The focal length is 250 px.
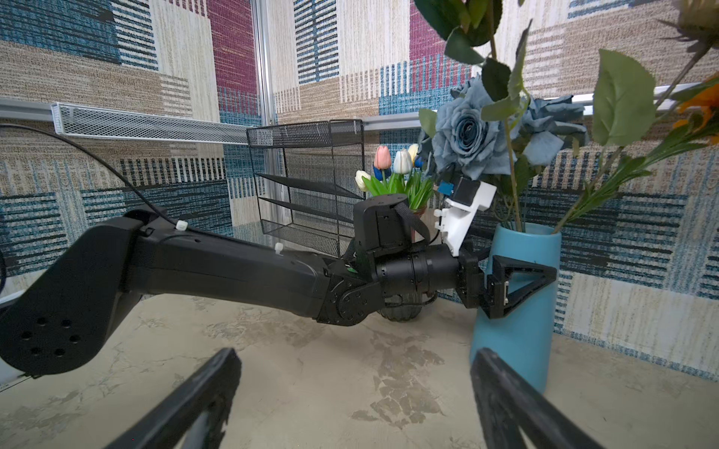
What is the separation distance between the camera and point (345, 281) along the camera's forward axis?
291 mm

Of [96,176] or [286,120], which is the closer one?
[96,176]

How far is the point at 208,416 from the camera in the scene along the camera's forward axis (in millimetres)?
80

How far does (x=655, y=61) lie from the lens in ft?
1.21

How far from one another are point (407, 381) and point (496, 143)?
326mm

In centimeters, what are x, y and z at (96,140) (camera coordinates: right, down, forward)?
(-56.3, -16.6, 55.0)

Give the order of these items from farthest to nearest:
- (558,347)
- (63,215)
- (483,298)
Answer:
(63,215), (558,347), (483,298)

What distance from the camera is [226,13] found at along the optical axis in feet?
2.39

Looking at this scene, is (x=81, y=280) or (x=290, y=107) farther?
(x=290, y=107)

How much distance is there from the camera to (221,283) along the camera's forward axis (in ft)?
0.81

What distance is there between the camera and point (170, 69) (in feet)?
2.10

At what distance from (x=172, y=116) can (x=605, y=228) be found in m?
0.97

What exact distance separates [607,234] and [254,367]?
630 millimetres

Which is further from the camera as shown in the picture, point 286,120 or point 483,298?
point 286,120

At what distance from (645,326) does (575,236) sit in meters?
0.17

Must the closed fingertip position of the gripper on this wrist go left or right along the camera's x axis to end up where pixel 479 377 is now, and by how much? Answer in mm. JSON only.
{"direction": "right", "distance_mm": 45}

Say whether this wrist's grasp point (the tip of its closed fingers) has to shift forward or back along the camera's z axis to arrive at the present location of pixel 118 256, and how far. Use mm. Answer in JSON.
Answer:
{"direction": "forward", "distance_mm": 104}

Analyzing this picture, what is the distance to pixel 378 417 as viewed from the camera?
324mm

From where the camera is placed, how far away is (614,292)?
1.457ft

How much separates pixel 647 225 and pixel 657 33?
26.4cm

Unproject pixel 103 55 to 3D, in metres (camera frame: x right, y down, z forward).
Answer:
(-0.541, -0.335, 0.543)

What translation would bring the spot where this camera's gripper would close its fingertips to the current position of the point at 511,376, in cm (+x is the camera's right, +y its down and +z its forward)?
(4.8, -0.6, -1.7)

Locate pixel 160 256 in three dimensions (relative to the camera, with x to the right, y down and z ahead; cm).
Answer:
(-17.0, 2.8, 22.1)

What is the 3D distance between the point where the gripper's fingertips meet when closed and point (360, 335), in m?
0.41

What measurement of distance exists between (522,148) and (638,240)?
0.988 ft

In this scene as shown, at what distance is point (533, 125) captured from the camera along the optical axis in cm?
29.7

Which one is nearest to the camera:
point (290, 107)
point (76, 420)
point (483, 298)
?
point (483, 298)
